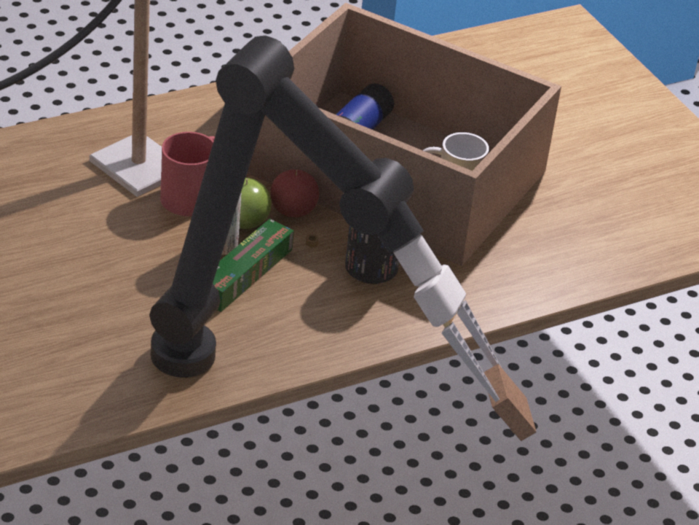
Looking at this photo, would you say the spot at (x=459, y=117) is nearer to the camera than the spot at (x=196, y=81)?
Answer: Yes
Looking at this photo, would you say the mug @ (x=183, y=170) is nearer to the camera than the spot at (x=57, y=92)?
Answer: Yes
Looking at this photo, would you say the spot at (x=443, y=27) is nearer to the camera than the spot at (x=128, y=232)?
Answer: No
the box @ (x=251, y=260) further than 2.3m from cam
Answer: Yes
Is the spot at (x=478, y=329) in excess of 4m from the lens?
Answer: No
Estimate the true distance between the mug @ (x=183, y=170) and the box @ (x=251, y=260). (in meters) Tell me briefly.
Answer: Close to 0.19m.
